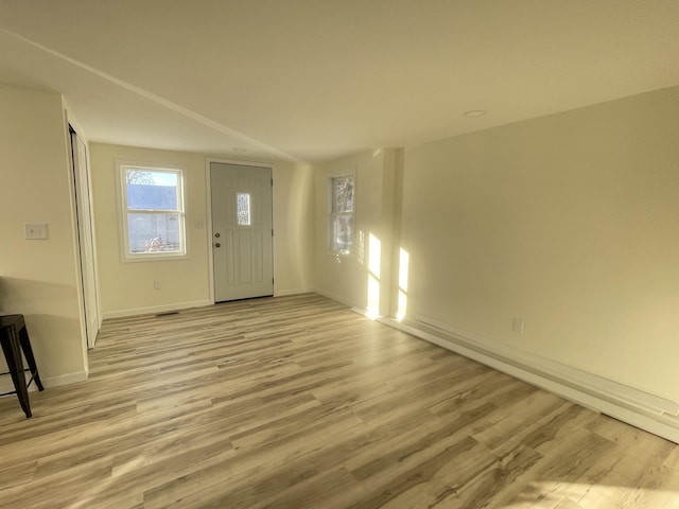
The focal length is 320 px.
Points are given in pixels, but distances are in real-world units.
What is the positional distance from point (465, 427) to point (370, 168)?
3180 millimetres

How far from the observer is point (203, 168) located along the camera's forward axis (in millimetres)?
4492

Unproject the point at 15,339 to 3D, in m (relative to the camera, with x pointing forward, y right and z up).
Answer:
(2.04, -2.09, -0.55)

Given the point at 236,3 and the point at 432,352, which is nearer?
the point at 236,3

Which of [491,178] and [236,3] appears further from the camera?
[491,178]

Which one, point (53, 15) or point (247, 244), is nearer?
point (53, 15)

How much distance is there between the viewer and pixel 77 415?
2121 millimetres

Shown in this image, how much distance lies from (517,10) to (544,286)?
214 cm

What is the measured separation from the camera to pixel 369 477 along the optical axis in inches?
64.2

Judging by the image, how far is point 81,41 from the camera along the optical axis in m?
1.62

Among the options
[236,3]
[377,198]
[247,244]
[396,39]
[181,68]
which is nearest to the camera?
[236,3]

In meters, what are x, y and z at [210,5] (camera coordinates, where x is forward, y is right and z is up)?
(1.33, -0.54, 1.04)

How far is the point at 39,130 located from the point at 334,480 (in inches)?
117

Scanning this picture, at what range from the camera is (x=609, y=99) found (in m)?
2.25

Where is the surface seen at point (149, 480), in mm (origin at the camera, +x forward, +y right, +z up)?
(1594, -959, -1141)

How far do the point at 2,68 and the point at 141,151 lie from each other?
2254mm

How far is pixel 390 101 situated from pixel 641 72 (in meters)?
1.49

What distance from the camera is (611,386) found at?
7.67 feet

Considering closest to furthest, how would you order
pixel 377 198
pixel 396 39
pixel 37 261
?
pixel 396 39 → pixel 37 261 → pixel 377 198

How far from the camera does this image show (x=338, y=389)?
8.04 feet

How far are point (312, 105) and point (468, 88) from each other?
114 cm

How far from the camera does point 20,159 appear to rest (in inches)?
86.7

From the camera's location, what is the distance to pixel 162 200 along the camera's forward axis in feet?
14.2
